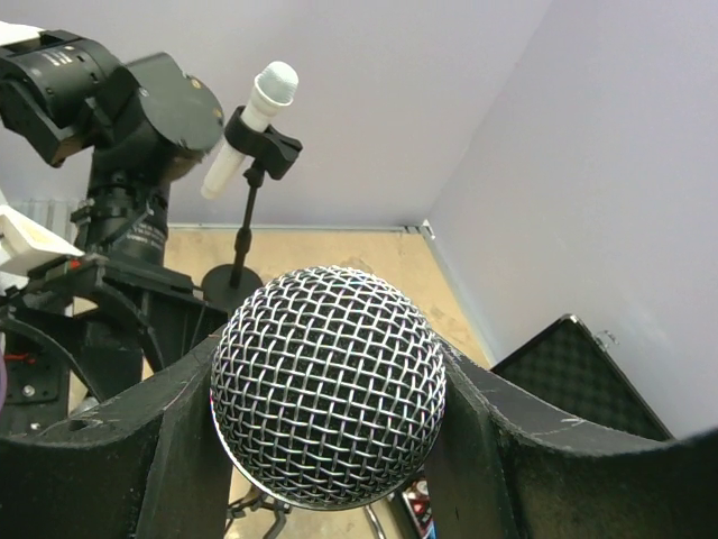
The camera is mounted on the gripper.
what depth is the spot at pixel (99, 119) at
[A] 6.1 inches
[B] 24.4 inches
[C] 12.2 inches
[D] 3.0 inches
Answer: C
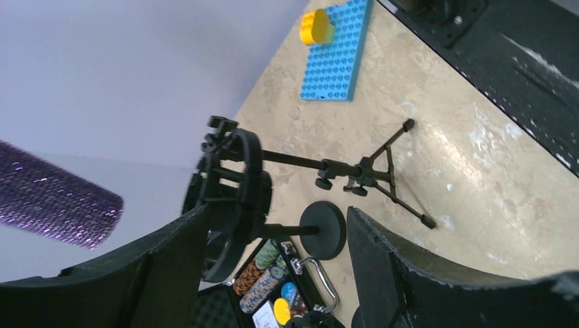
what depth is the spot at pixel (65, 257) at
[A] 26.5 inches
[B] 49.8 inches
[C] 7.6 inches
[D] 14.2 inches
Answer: A
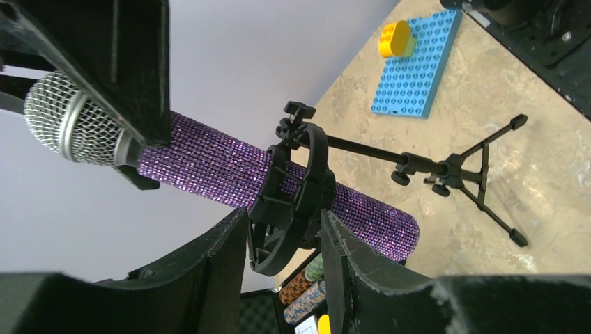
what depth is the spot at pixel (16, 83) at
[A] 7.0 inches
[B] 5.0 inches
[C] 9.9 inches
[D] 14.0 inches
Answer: A
